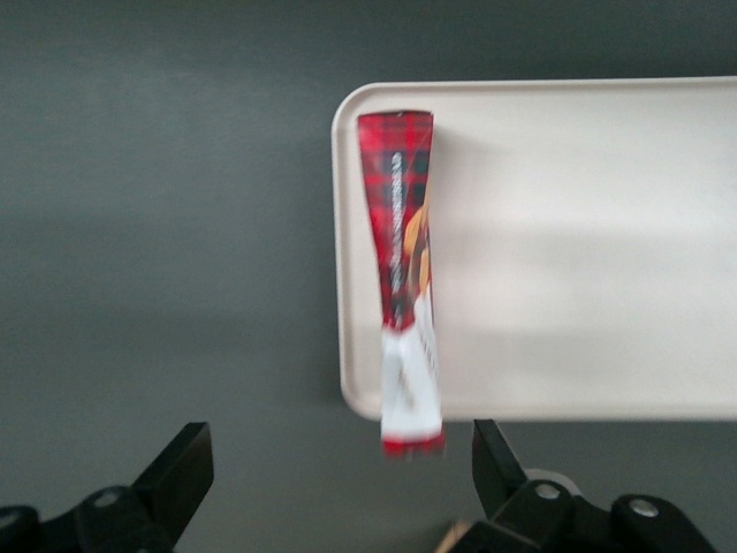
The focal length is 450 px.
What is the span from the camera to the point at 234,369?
0.382 m

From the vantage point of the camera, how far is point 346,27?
31.0cm

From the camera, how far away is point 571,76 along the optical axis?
314mm

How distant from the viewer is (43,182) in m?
0.344

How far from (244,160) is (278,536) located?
1.143 ft

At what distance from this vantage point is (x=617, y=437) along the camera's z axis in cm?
38.8

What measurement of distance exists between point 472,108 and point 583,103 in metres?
0.079

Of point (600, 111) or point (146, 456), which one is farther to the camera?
point (146, 456)

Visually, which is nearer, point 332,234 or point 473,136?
point 473,136

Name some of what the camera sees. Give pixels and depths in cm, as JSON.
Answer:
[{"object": "tray", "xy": [576, 266], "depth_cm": 34.8}, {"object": "box", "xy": [404, 259], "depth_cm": 23.7}]

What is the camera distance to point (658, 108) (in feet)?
1.040

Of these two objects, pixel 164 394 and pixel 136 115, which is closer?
pixel 136 115

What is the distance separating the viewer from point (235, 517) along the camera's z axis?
0.423 meters

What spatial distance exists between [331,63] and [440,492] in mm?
372

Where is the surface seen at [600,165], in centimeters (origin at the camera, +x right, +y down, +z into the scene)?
(16.9, -8.7, 32.8)

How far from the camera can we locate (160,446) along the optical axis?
0.404 meters

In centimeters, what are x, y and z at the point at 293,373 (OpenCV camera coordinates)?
(-6.7, 7.8, 38.1)

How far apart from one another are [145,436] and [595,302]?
0.405 meters
